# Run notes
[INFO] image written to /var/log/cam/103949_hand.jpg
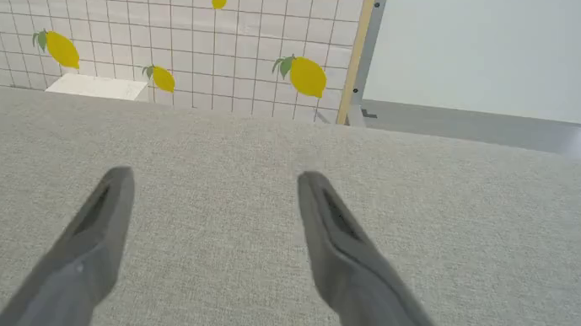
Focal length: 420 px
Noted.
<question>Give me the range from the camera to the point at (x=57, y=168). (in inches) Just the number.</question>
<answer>12.6</answer>
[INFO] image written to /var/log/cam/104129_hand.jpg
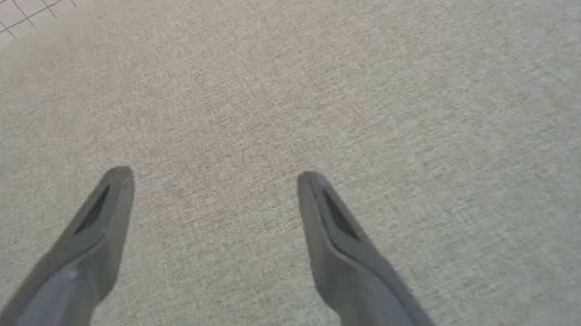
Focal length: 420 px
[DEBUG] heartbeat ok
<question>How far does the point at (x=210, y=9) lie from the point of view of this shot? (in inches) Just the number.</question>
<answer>10.3</answer>
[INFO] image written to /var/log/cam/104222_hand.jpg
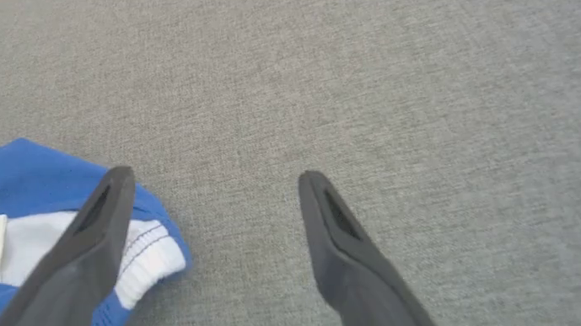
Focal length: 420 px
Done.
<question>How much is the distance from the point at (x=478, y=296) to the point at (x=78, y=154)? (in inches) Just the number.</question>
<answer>6.8</answer>
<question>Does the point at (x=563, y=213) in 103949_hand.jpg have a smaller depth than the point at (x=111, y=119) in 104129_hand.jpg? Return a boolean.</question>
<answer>false</answer>
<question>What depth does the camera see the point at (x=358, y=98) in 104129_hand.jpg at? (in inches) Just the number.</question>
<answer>7.7</answer>
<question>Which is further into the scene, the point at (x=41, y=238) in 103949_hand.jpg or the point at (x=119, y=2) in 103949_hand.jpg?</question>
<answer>point at (x=119, y=2) in 103949_hand.jpg</answer>
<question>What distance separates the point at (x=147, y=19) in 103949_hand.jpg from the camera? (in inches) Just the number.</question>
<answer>33.9</answer>
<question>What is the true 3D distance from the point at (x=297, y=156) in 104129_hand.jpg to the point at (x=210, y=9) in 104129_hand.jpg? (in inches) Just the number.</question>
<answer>5.4</answer>
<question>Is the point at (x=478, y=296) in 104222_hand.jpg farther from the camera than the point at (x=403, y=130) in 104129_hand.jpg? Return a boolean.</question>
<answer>false</answer>
